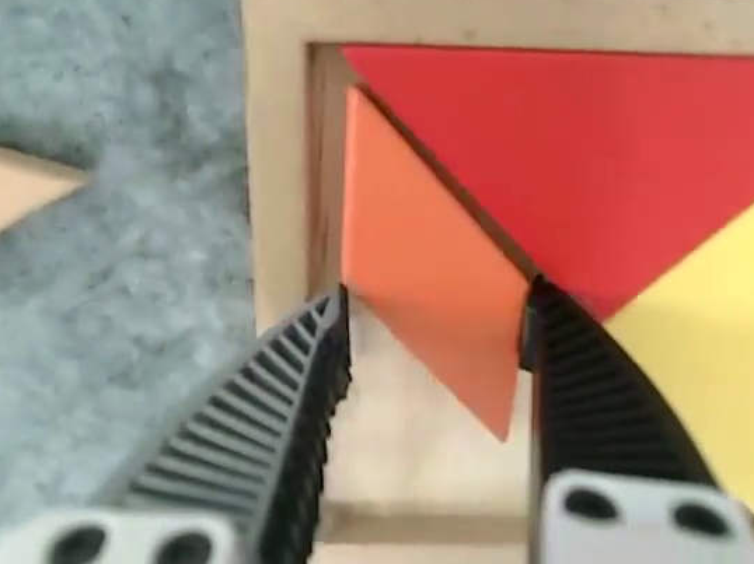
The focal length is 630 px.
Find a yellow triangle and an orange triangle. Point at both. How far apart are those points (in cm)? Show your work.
Yellow triangle: at (729, 370), depth ~ 12.7 cm
Orange triangle: at (421, 272), depth ~ 12.0 cm
Offset across the image ~ 6.5 cm
Depth offset = 12.7 - 12.0 = 0.7 cm
Distance = sqrt(offset across the image**2 + depth offset**2) = sqrt(6.5**2 + 0.7**2) = 6.5 cm
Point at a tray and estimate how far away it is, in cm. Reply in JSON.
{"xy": [276, 144], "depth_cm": 10.8}
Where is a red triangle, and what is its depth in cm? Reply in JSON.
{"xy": [596, 160], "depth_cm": 11.2}
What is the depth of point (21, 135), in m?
0.12
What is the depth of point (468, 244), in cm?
11.9
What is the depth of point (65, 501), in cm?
14.0
